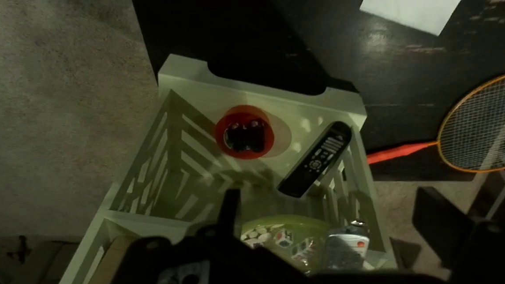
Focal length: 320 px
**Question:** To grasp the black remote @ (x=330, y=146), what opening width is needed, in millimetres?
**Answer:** 56 millimetres

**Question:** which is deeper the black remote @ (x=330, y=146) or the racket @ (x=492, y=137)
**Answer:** the racket

